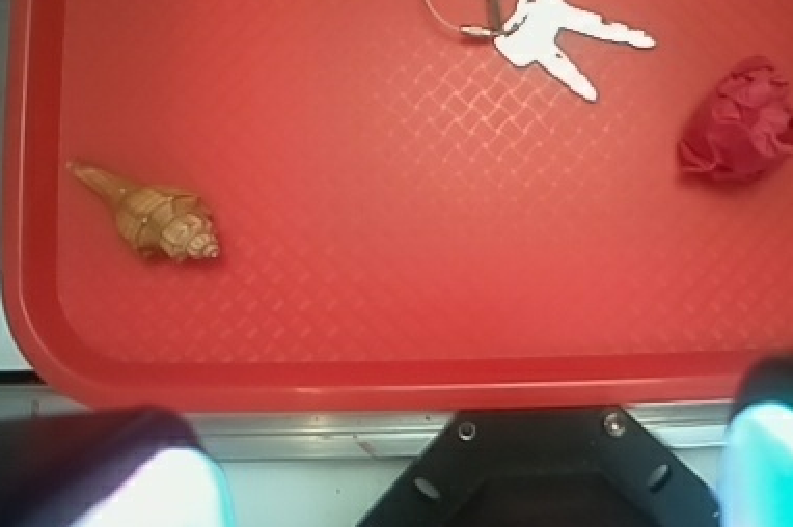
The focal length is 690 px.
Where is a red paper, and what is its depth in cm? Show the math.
Position in the image: (744, 121)
Endpoints: (705, 95), (776, 165)
Span in the image = √((776 - 705)² + (165 - 95)²) = 100 px
Physical span ≈ 4.3 cm
Depth = focal length · physical span / span in the image = 690 · 4.3 / 100 = 29.7 cm
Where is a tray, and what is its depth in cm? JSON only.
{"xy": [476, 372], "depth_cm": 29.0}
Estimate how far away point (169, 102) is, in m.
0.308
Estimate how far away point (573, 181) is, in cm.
30.8
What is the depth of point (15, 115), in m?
0.293
